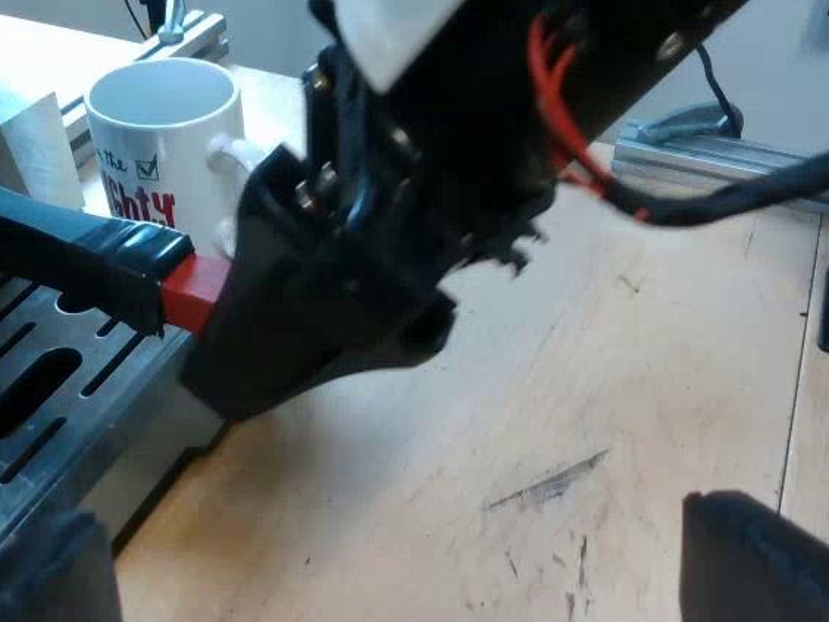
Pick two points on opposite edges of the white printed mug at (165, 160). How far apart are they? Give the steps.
Real size ≈ 7.9 cm
Edge pixels: (102, 177), (245, 141)
Apparent size = sqrt((245 - 102)^2 + (177 - 141)^2) = 147 px
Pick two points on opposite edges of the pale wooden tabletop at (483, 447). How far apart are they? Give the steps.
Real size ≈ 26.2 cm
Edge pixels: (222, 447), (782, 447)
Apparent size = 782 - 222 = 560 px
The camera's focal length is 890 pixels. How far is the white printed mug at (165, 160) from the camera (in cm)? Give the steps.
Depth = focal length * real size / apparent size = 890 * 7.9 / 147 = 47.8 cm
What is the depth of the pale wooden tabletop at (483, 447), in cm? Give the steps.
Depth = focal length * real size / apparent size = 890 * 26.2 / 560 = 41.6 cm
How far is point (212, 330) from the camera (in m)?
0.250
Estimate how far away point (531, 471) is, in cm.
40.8
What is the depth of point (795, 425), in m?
0.431
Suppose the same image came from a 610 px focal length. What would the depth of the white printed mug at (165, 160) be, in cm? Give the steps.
Depth = focal length * real size / apparent size = 610 * 7.9 / 147 = 32.8 cm
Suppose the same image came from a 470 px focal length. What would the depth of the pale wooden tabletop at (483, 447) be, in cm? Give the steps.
Depth = focal length * real size / apparent size = 470 * 26.2 / 560 = 22.0 cm
